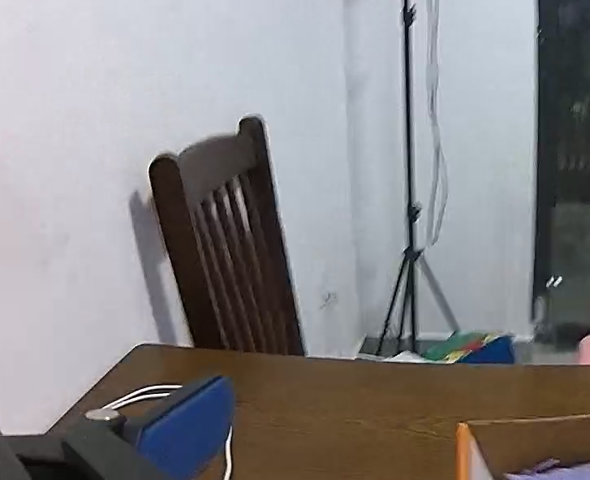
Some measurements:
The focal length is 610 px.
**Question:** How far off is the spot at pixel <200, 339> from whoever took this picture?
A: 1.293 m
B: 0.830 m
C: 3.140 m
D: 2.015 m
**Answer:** B

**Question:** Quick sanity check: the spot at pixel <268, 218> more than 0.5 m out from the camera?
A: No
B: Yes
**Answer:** B

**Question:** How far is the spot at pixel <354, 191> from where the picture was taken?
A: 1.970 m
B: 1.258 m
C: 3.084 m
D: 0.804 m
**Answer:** A

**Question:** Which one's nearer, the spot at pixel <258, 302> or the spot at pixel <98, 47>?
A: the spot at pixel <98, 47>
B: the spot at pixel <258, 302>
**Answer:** A

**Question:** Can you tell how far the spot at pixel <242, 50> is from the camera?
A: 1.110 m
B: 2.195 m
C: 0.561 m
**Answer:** A

